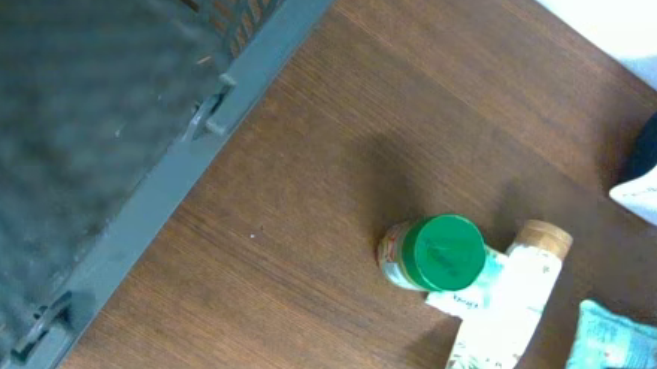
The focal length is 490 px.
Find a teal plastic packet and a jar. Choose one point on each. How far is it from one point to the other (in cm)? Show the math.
Teal plastic packet: at (615, 342), depth ≈ 49.4 cm
Jar: at (430, 253), depth ≈ 40.6 cm
Offset in the image plane ≈ 24.2 cm
Depth offset = 49.4 − 40.6 = 8.8 cm
Straight-line distance = √(offset in the image plane² + depth offset²) = √(24.2² + 8.8²) = 25.8 cm
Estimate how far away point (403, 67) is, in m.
0.503
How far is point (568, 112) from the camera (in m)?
0.530
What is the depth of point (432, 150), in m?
0.502
